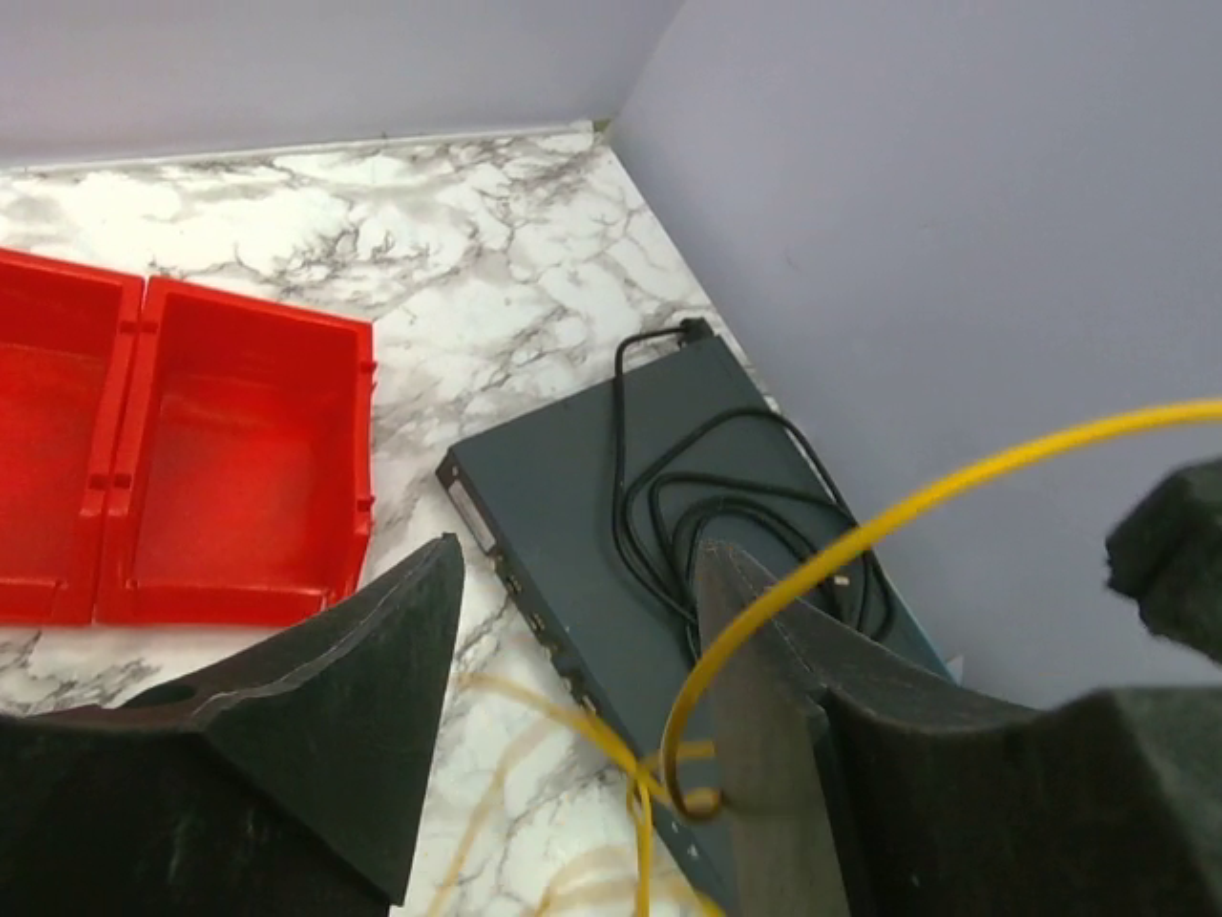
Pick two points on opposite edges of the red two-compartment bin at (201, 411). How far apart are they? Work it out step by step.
Physical span: about 18.1 cm
Edges: (183, 624), (187, 286)
Span in pixels = sqrt((187 - 183)^2 + (624 - 286)^2) = 338 px
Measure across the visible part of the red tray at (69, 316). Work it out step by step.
Physical span: about 18.3 cm
Edges: (71, 264), (71, 623)
Span in pixels = 623 - 264 = 359 px
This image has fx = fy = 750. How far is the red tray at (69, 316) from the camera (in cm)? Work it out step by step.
Depth = focal length * physical span / span in pixels = 750 * 18.3 / 359 = 38.2 cm
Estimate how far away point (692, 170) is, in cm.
76.5
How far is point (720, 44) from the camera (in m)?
0.694
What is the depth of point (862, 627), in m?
0.578
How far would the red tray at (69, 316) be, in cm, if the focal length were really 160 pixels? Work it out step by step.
Depth = focal length * physical span / span in pixels = 160 * 18.3 / 359 = 8.2 cm
